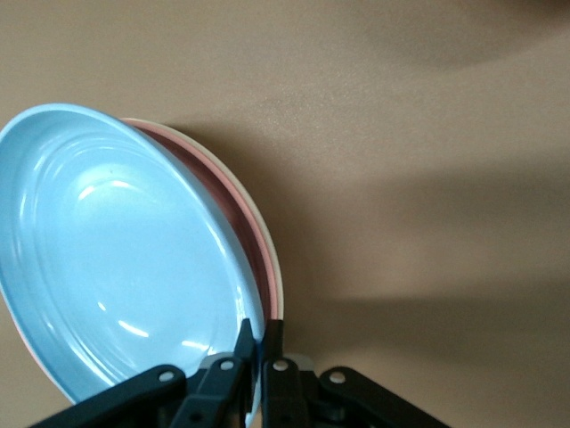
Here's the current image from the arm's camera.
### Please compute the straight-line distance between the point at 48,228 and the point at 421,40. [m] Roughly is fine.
The distance is about 0.23 m.

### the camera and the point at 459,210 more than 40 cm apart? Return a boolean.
False

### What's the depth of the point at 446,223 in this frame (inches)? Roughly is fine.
Close to 7 in.

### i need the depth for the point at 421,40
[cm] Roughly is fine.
Roughly 17 cm from the viewpoint.

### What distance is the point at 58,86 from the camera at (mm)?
249 mm or so.

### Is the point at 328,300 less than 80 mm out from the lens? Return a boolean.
False

